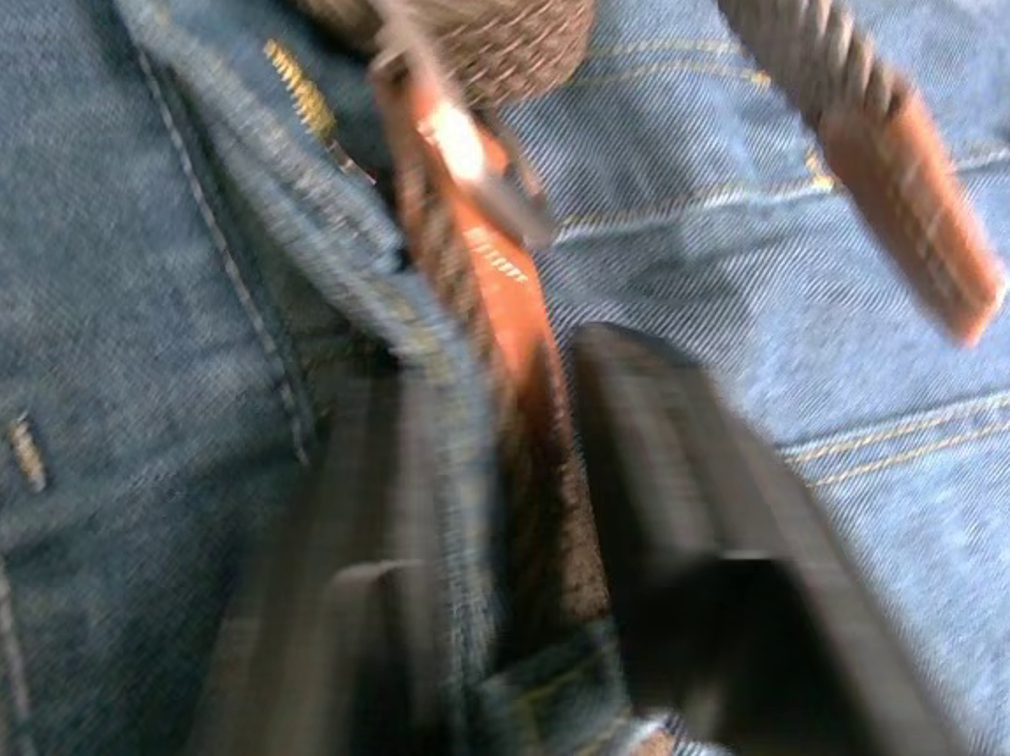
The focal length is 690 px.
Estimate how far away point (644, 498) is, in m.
0.062
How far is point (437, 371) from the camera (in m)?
0.086
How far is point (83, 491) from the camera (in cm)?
8.2
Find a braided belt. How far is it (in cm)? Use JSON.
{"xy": [498, 39], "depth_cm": 10.8}
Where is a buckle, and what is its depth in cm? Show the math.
Position in the image: (463, 145)
Opposite edges: (393, 148), (461, 93)
Apparent size = √((461 − 393)² + (148 − 93)²) = 87 px
True size ≈ 1.1 cm
Distance from the camera = focal length × true size ÷ apparent size = 690 × 1.1 ÷ 87 = 8.7 cm
